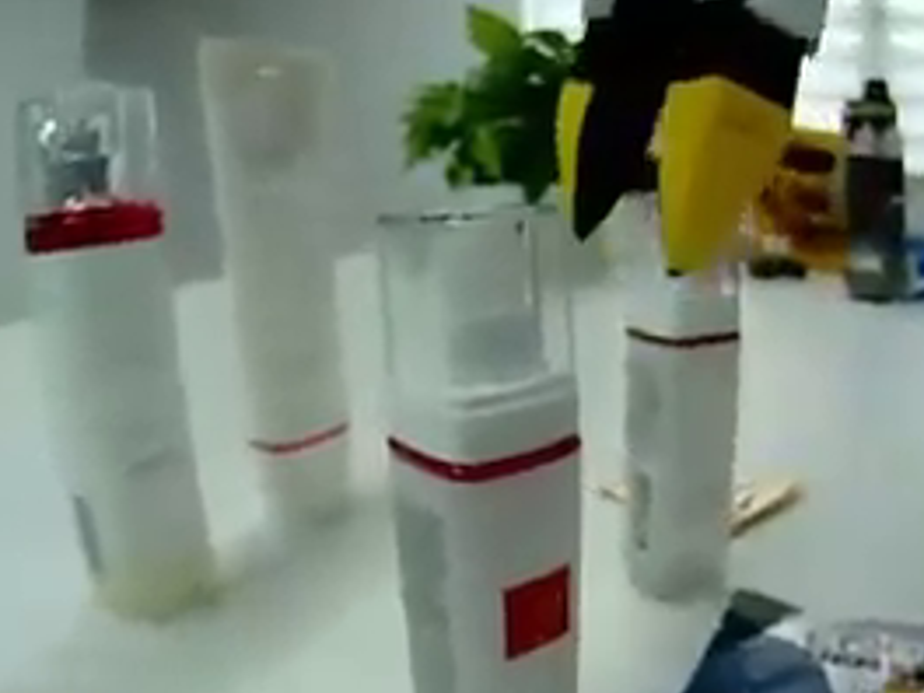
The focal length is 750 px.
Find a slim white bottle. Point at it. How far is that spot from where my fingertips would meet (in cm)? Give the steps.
Where the fingertips would meet: at (438, 666), depth ≈ 12.4 cm
Slim white bottle: at (481, 393), depth ≈ 11.7 cm
Forward = object depth - fingertip depth = 11.7 - 12.4 = -0.7 cm
Right of the fingertips ≈ 0.7 cm
Down from the fingertips ≈ -4.8 cm
Total distance = √(forward² + right² + down²) = √((-0.7)² + 0.7² + (-4.8)²) = 4.9 cm
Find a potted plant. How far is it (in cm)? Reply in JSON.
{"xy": [491, 120], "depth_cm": 89.5}
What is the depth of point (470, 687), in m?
0.128
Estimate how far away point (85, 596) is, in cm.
23.1
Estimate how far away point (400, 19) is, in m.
2.559
